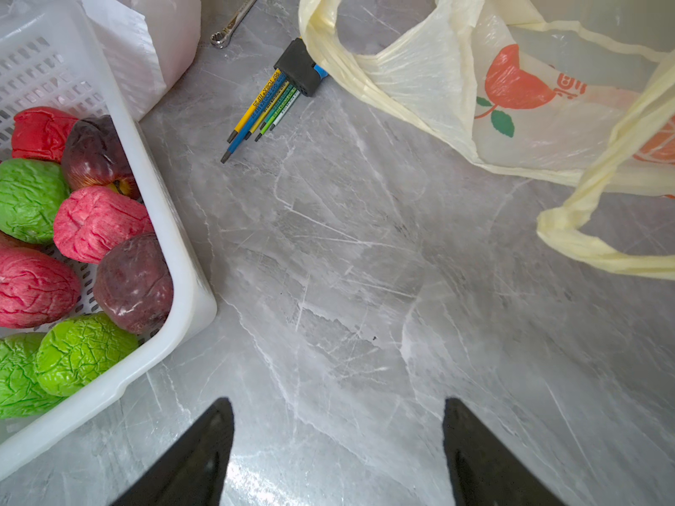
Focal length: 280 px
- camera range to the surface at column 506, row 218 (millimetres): 262
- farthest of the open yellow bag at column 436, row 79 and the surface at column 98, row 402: open yellow bag at column 436, row 79
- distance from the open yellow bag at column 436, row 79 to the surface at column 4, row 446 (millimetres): 335
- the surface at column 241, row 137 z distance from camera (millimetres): 311
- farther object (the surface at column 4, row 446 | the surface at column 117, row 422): surface at column 117, row 422
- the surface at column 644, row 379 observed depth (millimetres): 216
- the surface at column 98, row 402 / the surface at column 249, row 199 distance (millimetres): 200
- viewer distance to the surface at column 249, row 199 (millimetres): 303
